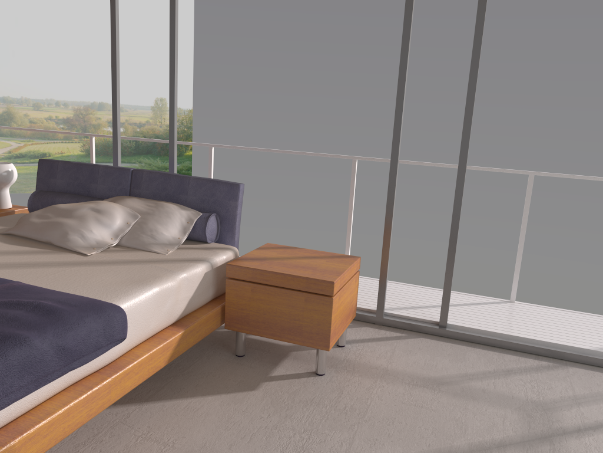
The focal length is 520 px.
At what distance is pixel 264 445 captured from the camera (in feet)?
7.37

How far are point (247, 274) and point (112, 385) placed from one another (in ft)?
3.11

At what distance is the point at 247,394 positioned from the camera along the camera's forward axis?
2634 millimetres

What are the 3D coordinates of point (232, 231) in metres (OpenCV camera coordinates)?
(-0.44, 0.03, 3.36)

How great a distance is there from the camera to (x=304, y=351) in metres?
3.16

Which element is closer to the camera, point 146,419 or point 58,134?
point 146,419

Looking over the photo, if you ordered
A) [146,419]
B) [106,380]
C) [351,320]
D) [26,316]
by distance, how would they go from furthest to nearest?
[351,320], [146,419], [106,380], [26,316]

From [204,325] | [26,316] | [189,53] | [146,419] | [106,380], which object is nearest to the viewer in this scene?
[26,316]

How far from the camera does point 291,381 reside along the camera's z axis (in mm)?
2794

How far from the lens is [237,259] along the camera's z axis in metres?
2.99

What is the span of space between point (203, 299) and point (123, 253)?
0.53 m

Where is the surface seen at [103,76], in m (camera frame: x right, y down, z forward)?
(-8.10, -6.13, 21.35)

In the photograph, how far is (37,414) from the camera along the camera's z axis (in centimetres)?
184

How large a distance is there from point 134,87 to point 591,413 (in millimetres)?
22253

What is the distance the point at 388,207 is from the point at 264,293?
3.60ft

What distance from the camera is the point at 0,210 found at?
388 centimetres

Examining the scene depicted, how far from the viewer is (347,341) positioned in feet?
10.9

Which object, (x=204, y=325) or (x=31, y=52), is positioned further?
(x=31, y=52)

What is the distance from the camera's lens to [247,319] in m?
2.91

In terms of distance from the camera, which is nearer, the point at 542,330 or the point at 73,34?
the point at 542,330

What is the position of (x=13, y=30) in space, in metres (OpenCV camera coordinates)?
(-10.75, -7.30, 19.48)

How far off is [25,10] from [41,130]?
1763 cm

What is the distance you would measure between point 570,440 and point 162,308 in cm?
201
